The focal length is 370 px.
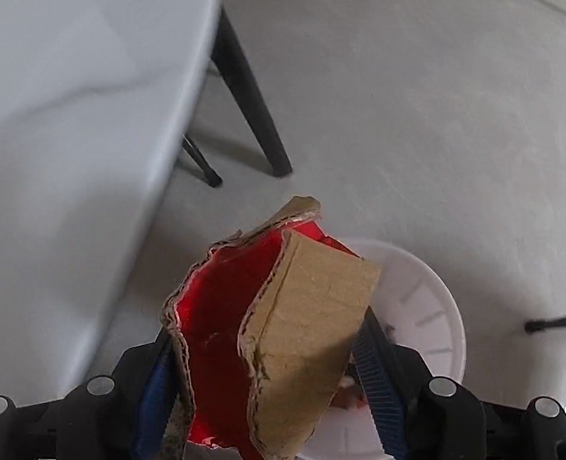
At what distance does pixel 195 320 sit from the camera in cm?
10.6

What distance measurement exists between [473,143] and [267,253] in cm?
112.5

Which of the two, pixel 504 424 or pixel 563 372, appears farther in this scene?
pixel 563 372

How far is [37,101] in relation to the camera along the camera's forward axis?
0.824 feet

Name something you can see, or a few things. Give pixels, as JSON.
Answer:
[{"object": "white bin", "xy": [420, 338]}]

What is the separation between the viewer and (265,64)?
1256mm

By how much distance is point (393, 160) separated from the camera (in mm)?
1046

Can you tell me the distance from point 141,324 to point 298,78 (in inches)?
37.40

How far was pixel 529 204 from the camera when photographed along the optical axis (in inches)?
36.56

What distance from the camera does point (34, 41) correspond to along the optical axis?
0.294 m

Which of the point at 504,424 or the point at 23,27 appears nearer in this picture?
the point at 504,424

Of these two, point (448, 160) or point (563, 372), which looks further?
point (448, 160)

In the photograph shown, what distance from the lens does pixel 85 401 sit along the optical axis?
2.56 inches

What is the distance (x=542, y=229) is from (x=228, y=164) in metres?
0.981

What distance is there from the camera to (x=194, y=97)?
23.2 cm

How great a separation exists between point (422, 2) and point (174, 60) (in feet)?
4.907

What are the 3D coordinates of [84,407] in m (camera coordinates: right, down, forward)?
(-0.041, 0.037, 0.063)

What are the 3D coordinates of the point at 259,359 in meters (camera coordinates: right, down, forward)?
(-0.006, 0.033, 0.091)
